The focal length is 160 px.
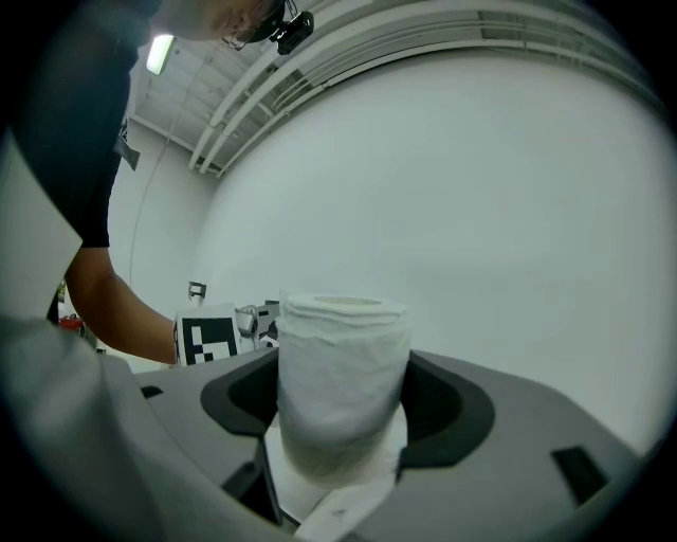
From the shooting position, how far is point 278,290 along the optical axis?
0.526m

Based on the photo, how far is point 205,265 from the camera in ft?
3.641

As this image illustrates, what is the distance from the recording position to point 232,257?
2.664 feet

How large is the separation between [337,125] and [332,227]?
0.604 meters

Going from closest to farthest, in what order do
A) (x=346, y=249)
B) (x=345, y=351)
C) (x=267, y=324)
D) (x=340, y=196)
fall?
(x=345, y=351)
(x=267, y=324)
(x=346, y=249)
(x=340, y=196)

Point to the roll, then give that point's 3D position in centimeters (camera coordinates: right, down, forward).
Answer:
(342, 392), at (0.1, 6.3, 7.0)

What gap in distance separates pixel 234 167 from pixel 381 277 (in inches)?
88.15

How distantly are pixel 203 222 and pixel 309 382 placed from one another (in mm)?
2415

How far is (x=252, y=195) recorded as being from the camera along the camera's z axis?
0.896m

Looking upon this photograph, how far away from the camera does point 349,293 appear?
1.260 feet

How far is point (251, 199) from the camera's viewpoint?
88.3 cm

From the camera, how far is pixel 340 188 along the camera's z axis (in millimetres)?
495

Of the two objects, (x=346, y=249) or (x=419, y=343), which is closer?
(x=419, y=343)

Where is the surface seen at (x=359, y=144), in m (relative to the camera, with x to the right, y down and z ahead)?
(0.070, -0.474, 0.510)

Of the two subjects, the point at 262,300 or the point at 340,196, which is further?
the point at 262,300

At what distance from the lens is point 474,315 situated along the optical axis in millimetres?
239

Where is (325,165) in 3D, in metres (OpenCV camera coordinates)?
(-0.062, -0.421, 0.575)

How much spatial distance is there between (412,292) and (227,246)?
3.511 ft
